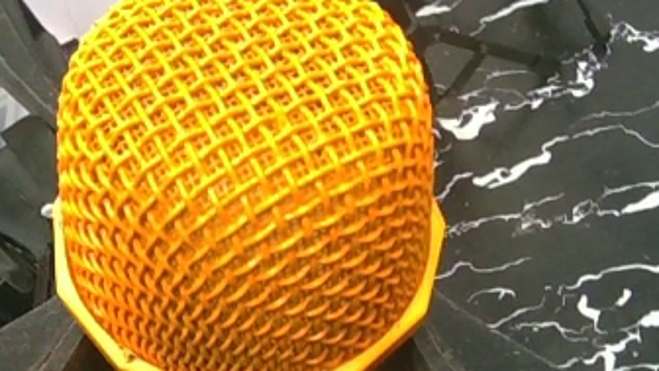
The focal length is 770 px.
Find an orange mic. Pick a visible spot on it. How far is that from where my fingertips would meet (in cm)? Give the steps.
Where the fingertips would meet: at (252, 261), depth: about 14.9 cm
Orange mic: at (248, 220), depth: about 7.5 cm
Ahead = object depth - fingertip depth = 7.5 - 14.9 = -7.4 cm
Right of the fingertips: about 0.0 cm
Down from the fingertips: about -1.4 cm
Distance = sqrt(ahead^2 + right^2 + down^2) = sqrt((-7.4)^2 + 0.0^2 + (-1.4)^2) = 7.5 cm
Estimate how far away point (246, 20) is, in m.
0.081
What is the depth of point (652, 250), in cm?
43.9
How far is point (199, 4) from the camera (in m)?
0.082
